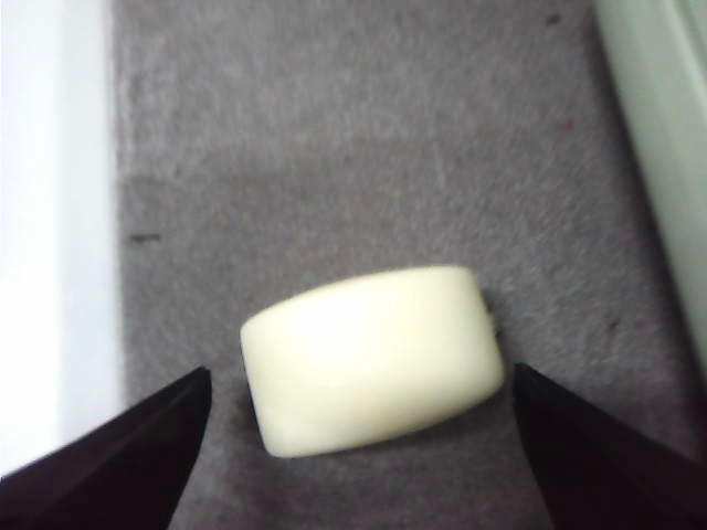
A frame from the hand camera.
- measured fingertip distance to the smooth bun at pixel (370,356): 2 centimeters
